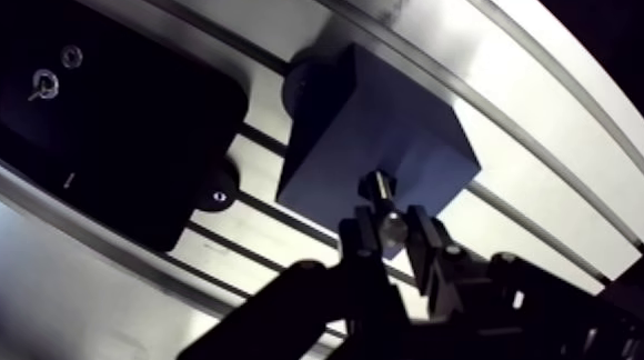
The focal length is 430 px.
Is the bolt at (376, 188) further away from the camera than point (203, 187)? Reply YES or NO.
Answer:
NO
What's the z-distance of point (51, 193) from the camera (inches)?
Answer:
11.5 in
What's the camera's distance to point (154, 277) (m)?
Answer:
0.357 m
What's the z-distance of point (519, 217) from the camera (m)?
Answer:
0.307 m
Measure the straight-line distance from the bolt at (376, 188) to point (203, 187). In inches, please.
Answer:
5.6 in
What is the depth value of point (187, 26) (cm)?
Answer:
23.3 cm
